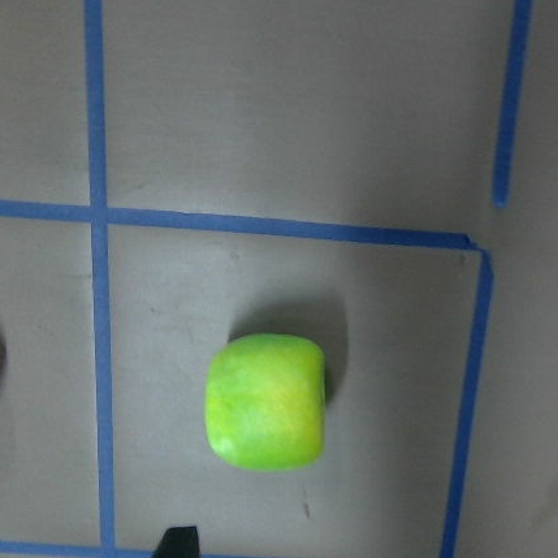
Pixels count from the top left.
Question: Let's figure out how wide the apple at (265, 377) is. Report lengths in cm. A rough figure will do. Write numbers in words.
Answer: six centimetres

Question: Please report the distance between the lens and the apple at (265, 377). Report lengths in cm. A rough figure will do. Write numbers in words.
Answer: thirty-three centimetres

